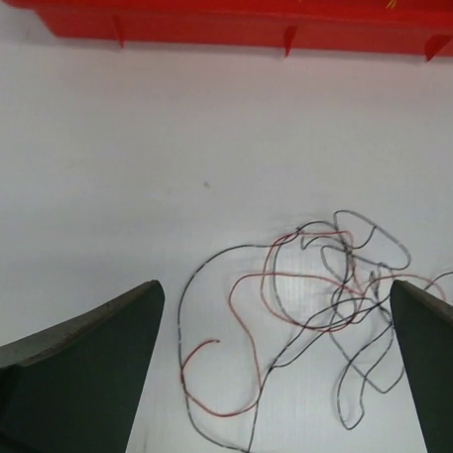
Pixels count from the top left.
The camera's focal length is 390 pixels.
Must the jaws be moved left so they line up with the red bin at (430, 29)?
no
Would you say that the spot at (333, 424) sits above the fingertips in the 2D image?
No.
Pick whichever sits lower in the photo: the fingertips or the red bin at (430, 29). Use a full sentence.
The fingertips are lower in the photo.
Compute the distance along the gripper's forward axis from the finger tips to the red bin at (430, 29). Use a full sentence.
Along the tool axis, the red bin at (430, 29) sits beyond the tool tip by 26.3 cm.
